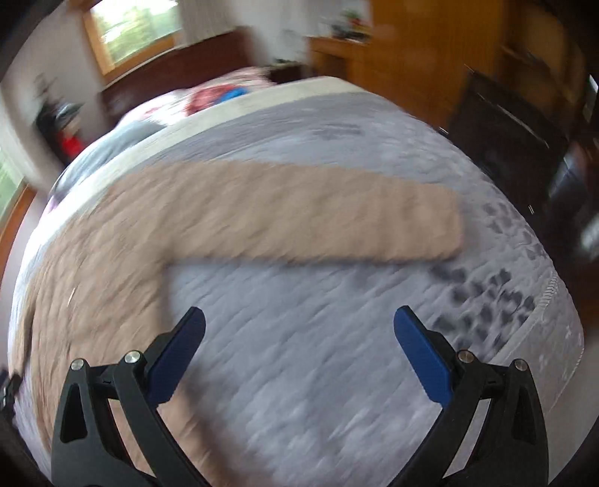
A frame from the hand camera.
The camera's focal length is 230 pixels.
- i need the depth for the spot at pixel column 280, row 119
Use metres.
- 0.410 metres
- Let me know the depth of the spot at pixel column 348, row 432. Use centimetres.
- 14.2 centimetres
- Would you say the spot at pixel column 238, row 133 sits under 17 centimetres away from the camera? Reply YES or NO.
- NO
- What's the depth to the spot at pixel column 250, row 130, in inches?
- 15.7 inches
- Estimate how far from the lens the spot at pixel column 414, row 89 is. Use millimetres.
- 1108 millimetres
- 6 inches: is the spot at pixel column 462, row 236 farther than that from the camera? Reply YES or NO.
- YES
